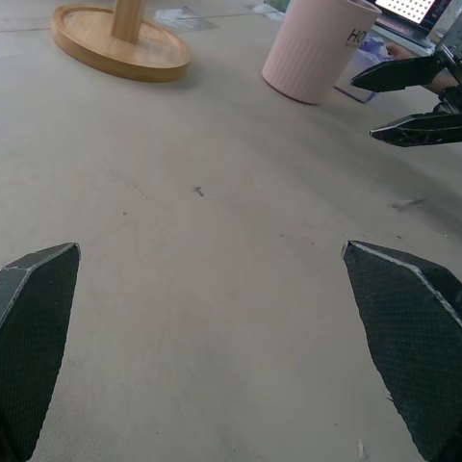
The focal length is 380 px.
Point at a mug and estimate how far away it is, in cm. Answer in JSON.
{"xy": [315, 47], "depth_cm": 36.0}
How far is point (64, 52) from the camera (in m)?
0.319
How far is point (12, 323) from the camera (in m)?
0.064
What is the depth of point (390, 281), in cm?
7.9
